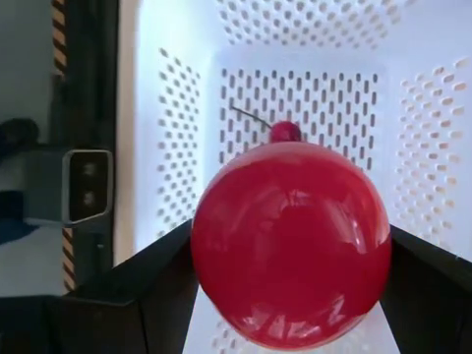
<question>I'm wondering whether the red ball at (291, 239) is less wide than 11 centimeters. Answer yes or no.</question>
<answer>Yes.</answer>
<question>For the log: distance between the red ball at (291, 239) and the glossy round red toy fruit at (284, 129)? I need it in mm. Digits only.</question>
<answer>136</answer>
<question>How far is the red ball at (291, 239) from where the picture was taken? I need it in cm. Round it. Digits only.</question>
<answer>7</answer>
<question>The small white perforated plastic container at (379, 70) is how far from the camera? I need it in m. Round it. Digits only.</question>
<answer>0.21</answer>
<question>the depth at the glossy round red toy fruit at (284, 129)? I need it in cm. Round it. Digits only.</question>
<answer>20</answer>
